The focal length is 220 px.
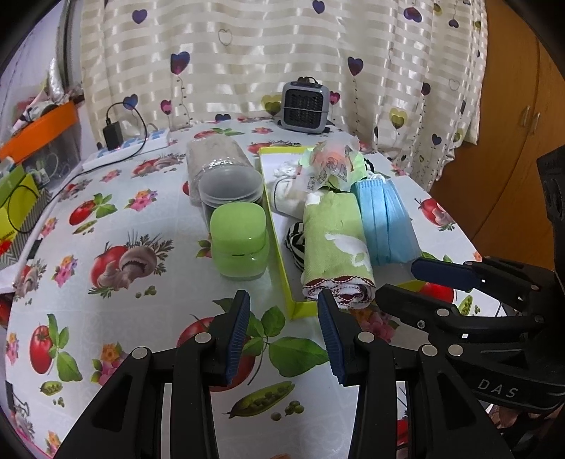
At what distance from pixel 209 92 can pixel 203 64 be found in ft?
0.30

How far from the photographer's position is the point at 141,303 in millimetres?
178

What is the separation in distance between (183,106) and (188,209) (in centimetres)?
42.2

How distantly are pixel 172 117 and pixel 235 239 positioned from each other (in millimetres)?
562

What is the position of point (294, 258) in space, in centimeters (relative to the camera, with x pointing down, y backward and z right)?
(1.8, -21.2, 1.2)

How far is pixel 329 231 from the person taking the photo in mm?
172

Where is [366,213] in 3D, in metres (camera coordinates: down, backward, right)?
(-0.024, -0.192, 0.079)

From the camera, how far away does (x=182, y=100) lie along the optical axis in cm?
46.5

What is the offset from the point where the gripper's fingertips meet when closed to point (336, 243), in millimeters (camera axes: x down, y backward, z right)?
(-32, -29, 41)

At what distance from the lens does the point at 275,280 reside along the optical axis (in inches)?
8.28

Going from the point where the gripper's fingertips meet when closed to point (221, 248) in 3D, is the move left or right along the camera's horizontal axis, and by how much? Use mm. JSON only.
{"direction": "left", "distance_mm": 48}

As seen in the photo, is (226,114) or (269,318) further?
(226,114)

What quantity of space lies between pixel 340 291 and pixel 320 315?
0.118ft

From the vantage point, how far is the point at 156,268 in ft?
0.69

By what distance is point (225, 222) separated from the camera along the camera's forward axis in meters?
0.17

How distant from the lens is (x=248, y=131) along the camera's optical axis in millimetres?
504

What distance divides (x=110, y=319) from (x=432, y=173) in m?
1.10

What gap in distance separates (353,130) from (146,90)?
0.66m

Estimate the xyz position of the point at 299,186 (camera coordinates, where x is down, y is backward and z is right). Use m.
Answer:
(-0.055, -0.220, 0.018)

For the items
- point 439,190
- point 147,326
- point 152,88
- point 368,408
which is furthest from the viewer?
point 439,190

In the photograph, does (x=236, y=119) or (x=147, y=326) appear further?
(x=236, y=119)

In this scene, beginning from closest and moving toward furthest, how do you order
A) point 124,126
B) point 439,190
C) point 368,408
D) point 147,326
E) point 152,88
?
point 368,408, point 147,326, point 152,88, point 124,126, point 439,190

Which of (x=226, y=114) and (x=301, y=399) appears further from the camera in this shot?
(x=226, y=114)

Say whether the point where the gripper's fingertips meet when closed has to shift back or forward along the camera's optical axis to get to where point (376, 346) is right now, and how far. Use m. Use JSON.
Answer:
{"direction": "back", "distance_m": 0.060}

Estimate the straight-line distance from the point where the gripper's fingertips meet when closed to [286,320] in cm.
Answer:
6.3

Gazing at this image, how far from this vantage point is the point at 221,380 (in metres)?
0.06

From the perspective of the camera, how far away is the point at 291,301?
0.540 feet
